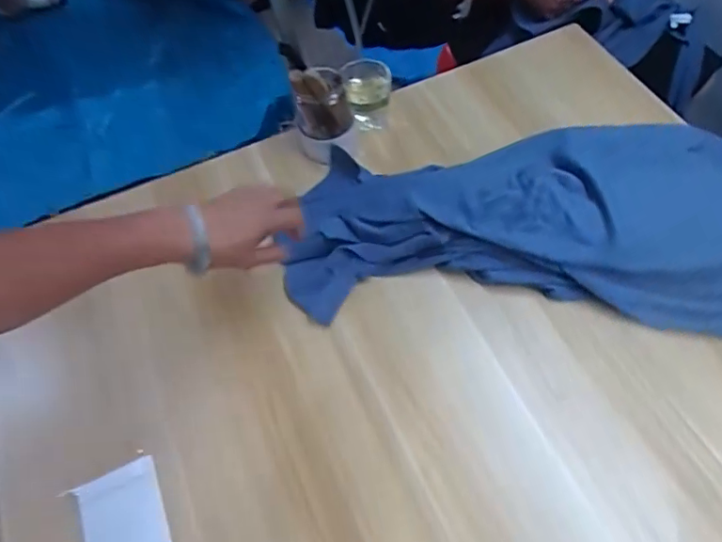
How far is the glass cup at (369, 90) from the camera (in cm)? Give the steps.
Opposite edges: (365, 58), (366, 130)
Real size ≈ 10.6 cm
Size in the image = √((366 − 365)² + (130 − 58)²) = 72 px
Focal length ≈ 530 px
Depth = focal length × real size / size in the image = 530 × 10.6 / 72 = 78.0 cm
